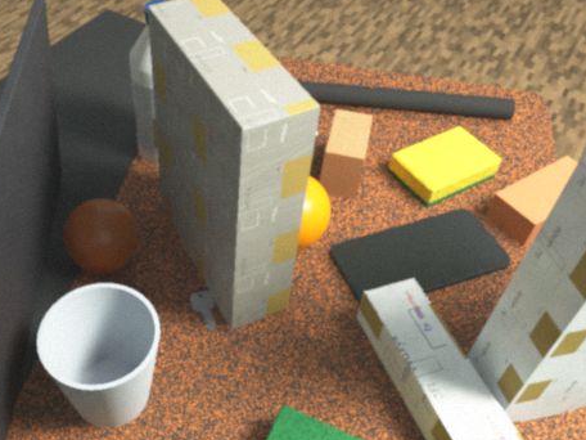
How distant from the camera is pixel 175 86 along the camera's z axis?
1.563 feet

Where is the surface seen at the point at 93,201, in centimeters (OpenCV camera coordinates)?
(-17.7, -1.6, 55.1)

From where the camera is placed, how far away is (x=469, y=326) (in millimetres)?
584

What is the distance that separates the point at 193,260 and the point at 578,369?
315mm

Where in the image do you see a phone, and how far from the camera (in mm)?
(420, 254), 622 mm

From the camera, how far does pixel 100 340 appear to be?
499 millimetres

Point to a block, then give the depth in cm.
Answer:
(530, 201), 64.9 cm

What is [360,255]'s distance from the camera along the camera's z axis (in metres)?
0.613

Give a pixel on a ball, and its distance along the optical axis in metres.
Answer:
[100, 236], 0.531 metres

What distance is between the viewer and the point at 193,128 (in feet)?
1.540

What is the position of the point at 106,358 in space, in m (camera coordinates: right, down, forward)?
(-0.153, 0.114, 0.514)

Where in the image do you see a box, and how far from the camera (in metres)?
(230, 152), 0.417 metres

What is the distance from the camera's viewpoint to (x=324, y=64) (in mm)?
830

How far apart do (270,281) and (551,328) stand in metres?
0.203

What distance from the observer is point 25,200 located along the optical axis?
470 mm

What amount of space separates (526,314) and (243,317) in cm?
21.6

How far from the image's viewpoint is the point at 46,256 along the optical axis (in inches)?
22.93
